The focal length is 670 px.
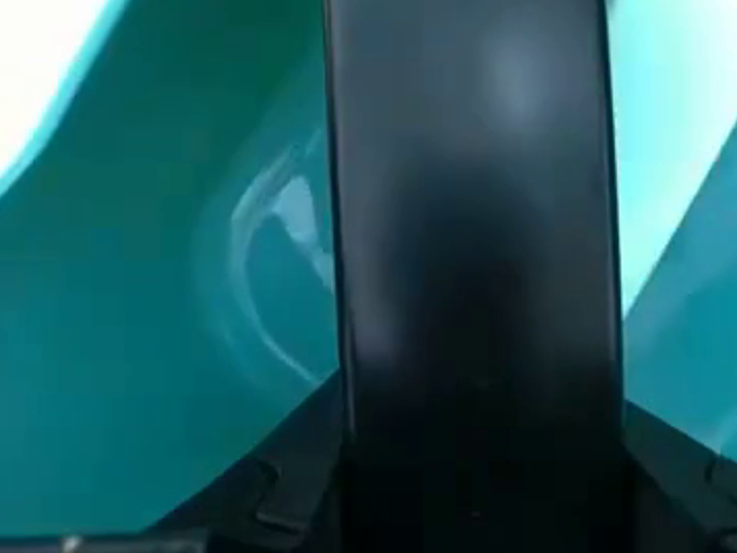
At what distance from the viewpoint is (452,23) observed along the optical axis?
73 mm

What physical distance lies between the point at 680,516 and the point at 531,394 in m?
0.018

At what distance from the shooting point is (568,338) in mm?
72

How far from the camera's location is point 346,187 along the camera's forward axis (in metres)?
0.073

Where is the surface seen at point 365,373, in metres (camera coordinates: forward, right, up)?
(0.072, 0.000, -0.010)

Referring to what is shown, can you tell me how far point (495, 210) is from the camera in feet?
0.236

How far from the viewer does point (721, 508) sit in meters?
0.062

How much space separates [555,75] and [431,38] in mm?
14

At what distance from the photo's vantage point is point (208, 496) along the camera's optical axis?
6.7 centimetres

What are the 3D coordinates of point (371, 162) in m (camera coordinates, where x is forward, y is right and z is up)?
(0.073, 0.000, 0.012)

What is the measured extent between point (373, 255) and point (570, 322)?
0.074 feet

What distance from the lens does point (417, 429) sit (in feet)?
0.237

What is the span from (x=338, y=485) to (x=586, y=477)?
27mm

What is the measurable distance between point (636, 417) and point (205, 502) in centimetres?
5.4

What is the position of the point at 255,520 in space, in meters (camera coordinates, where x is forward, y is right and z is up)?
(0.061, -0.010, -0.022)

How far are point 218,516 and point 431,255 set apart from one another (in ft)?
0.109

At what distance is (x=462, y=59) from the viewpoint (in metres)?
0.073

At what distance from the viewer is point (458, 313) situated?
0.072 m
